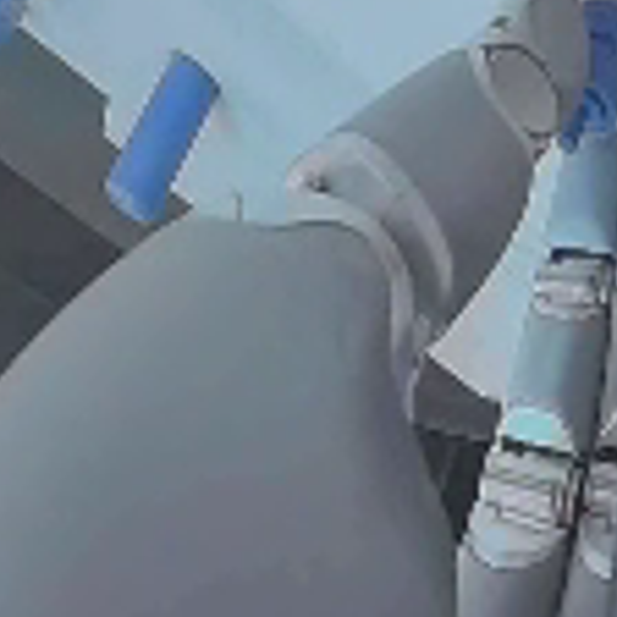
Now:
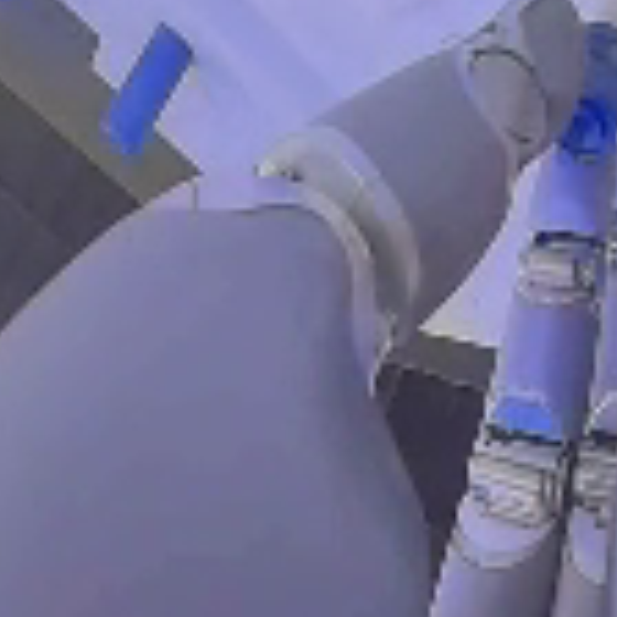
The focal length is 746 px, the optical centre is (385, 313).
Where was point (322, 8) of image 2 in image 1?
out of view
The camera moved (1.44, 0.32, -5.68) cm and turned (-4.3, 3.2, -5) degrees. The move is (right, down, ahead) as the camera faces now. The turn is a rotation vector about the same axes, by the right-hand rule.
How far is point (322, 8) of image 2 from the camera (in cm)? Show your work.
Same point in image 1: out of view, so can't triangulate
Depth ≈ 19.0 cm
